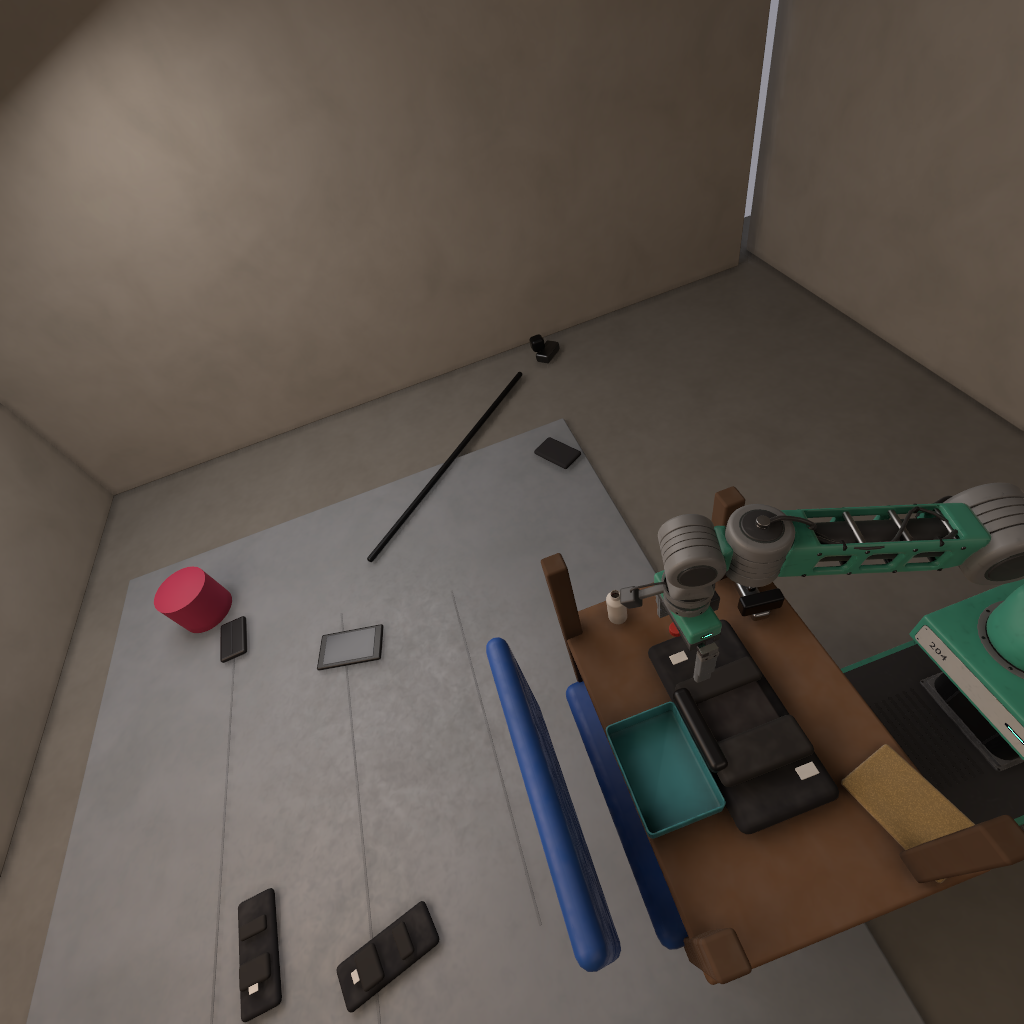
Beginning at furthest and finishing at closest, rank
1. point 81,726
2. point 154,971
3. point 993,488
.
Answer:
point 81,726
point 154,971
point 993,488

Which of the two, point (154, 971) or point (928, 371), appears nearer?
point (154, 971)

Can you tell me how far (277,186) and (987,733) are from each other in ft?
10.64

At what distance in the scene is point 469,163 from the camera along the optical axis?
8.406 ft

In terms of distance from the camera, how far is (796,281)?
3166 millimetres

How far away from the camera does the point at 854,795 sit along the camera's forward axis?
0.94 m

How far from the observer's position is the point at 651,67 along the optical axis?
2.50 m

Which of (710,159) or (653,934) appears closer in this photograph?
(653,934)

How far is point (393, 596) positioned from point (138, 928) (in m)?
1.36

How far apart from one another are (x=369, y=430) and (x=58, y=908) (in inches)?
94.56

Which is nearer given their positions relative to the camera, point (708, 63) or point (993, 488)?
point (993, 488)

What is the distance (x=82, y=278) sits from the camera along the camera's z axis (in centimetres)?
243.8

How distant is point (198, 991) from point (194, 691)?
103.4cm

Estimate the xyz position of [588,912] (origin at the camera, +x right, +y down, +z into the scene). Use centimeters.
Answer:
(11.5, 60.3, 79.1)

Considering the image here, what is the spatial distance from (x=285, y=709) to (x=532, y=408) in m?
1.92

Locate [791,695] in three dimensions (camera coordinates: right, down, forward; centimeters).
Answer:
(56.9, 37.3, 106.8)

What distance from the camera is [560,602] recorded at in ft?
3.65

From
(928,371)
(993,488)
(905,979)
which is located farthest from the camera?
(928,371)

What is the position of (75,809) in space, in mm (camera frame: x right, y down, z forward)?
(-1706, 1162, 2052)

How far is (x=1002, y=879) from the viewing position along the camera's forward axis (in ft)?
4.55

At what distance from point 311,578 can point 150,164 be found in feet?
6.23

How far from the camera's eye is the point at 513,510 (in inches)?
98.41

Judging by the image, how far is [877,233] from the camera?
2.52 meters
